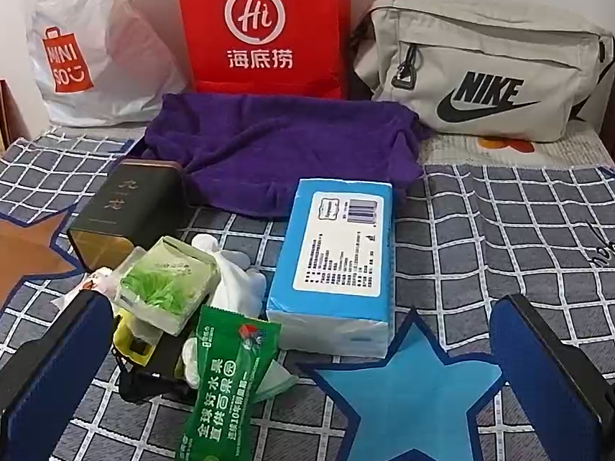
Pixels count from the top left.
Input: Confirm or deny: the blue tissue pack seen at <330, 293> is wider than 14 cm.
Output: No.
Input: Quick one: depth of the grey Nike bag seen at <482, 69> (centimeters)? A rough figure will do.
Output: I'd estimate 54 cm.
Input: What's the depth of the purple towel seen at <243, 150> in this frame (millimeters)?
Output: I'd estimate 576 mm.
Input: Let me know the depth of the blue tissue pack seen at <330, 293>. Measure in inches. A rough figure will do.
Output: It's about 12 in away.
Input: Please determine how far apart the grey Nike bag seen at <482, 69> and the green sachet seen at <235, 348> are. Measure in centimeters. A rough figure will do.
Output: Roughly 46 cm.
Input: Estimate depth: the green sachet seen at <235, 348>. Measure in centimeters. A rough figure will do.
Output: About 28 cm.
